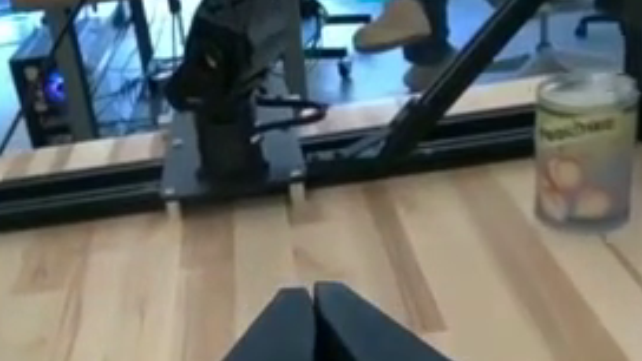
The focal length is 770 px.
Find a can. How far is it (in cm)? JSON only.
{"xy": [588, 97], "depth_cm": 51.5}
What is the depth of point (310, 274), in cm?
55.5
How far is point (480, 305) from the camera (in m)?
0.495
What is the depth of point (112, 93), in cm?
267.9
